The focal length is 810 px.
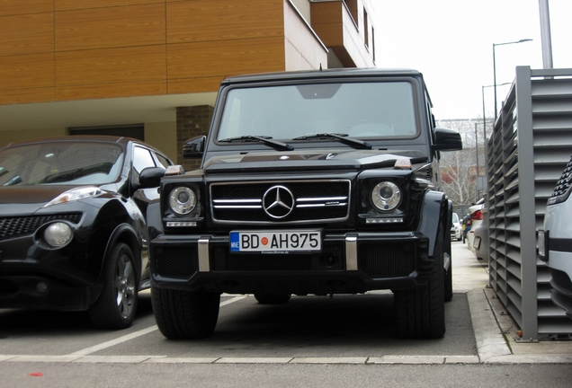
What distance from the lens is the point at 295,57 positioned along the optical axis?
1781 cm

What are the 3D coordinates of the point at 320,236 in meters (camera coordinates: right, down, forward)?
(0.22, 0.28, 5.23)

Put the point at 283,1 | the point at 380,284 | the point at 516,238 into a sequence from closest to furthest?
the point at 380,284
the point at 516,238
the point at 283,1

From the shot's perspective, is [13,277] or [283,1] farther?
[283,1]

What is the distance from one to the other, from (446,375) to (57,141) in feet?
15.9

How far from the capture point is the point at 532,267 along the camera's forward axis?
543 centimetres

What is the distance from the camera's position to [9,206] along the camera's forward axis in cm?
642

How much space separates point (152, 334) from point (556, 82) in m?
3.66

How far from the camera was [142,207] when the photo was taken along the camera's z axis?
25.4ft

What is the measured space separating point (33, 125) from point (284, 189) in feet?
57.5

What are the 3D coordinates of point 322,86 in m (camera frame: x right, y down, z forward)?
(0.31, -0.91, 6.82)

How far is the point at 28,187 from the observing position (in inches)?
270

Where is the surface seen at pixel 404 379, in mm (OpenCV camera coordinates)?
(654, 1027, 4453)

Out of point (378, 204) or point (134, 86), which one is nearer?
point (378, 204)

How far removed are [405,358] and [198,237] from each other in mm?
1584

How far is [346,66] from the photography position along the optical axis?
2800 centimetres

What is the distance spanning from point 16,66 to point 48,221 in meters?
12.4

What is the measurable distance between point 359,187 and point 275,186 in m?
0.56

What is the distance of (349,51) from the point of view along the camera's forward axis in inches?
1040

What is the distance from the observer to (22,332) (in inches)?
270

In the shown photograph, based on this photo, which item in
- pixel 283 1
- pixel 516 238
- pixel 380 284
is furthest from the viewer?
pixel 283 1

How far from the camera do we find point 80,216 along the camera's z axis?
6.49 metres
